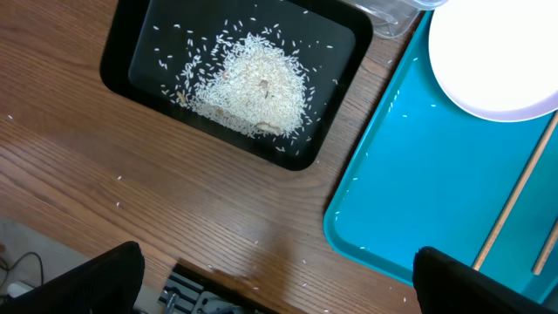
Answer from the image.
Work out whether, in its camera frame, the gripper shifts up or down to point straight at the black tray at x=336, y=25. Up.
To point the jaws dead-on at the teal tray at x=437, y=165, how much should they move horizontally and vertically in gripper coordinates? Right 19.5 cm, down 9.0 cm.
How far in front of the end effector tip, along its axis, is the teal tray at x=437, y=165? About 24.0 cm.
